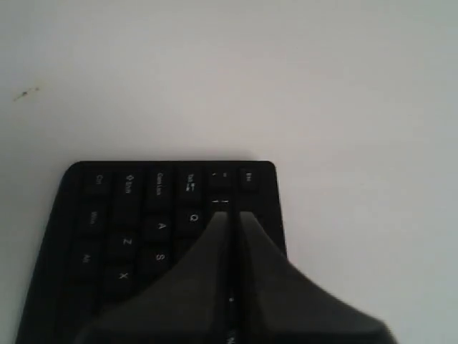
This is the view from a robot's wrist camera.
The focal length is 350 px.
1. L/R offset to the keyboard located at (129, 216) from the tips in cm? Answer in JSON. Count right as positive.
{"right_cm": -6.0}
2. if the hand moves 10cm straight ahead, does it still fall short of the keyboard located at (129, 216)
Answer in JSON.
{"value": false}
